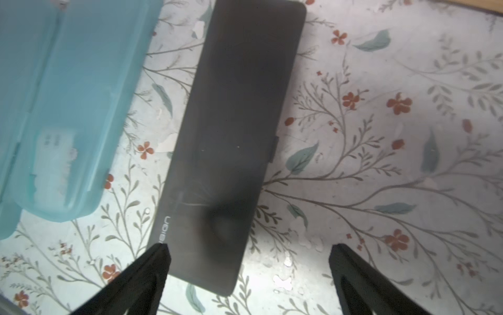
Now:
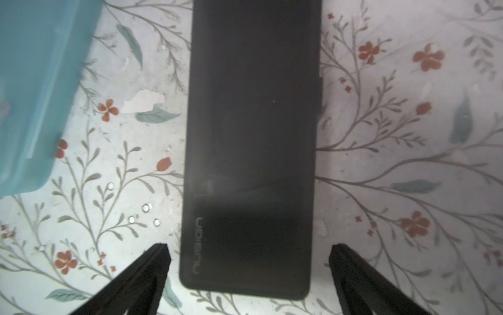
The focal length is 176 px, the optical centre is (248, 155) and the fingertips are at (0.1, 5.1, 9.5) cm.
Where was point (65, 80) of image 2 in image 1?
[114, 129]
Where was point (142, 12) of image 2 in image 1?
[172, 74]
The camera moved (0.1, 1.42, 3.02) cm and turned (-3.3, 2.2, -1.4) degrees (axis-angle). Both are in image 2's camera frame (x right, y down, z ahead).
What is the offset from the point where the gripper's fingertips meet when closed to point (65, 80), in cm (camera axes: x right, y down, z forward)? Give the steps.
Same point in image 1: (114, 129)
Lens distortion: small
Without the rotation = (114, 129) rotated by (3.3, -2.2, 1.4) degrees = (102, 114)
Parallax in x = 102 − 65 = 37 px
Pixels from centre = 102 − 248 = -146 px
Depth = (focal length × move right − pixels from centre × move ahead) ÷ parallax = (176 × 0.1 − (-146) × 3.02) ÷ 37 = (17.6 − (-440.92)) ÷ 37 = 458.52 ÷ 37 = 12.4 cm
Right of the camera ≈ -13.0 cm
Down from the camera ≈ -4.9 cm
Offset = (right, down, depth) − fingertips = (-13.0, -4.9, 12.4) − (0.1, 5.1, 9.5) = (-13.1, -10.0, 2.9) cm
Is that point where the fingertips would close? no
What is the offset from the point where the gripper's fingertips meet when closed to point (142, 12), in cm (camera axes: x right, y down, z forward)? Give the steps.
Same point in image 1: (172, 74)
Lens distortion: small
Without the rotation = (172, 74) rotated by (3.3, -2.2, 1.4) degrees = (164, 58)
Parallax in y = 58 − 12 = 46 px
Pixels from centre = 58 − 155 = -97 px
Depth = (focal length × move down − pixels from centre × move ahead) ÷ parallax = (176 × 1.42 − (-97) × 3.02) ÷ 46 = (249.92 − (-292.94)) ÷ 46 = 542.86 ÷ 46 = 11.8 cm
Right of the camera ≈ -7.2 cm
Down from the camera ≈ -8.9 cm
Offset = (right, down, depth) − fingertips = (-7.2, -8.9, 11.8) − (0.1, 5.1, 9.5) = (-7.3, -14.0, 2.3) cm
Is that point where the fingertips would close? no
